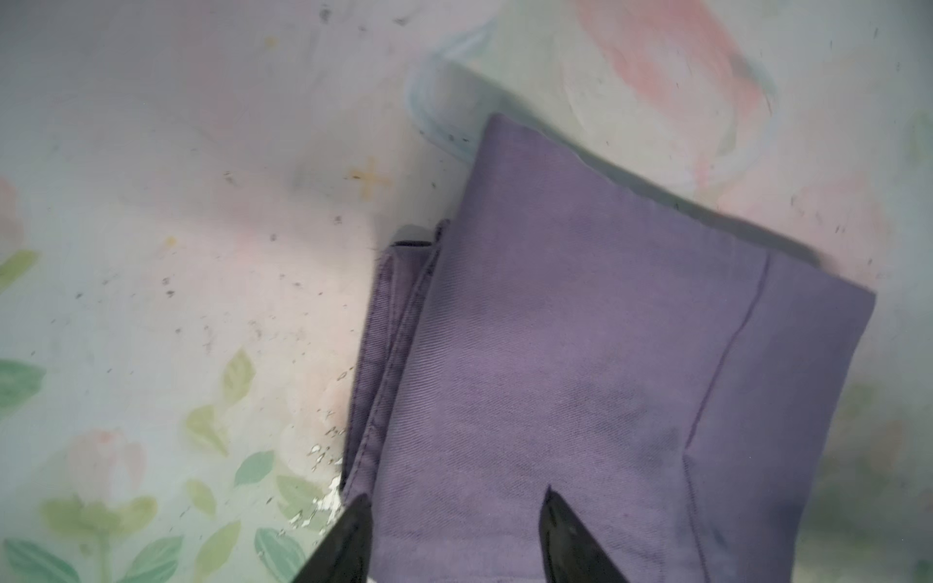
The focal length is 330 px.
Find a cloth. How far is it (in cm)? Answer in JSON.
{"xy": [610, 355], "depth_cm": 18.8}
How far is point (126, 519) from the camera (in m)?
0.186
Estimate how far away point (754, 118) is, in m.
0.241
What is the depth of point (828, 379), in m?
0.234
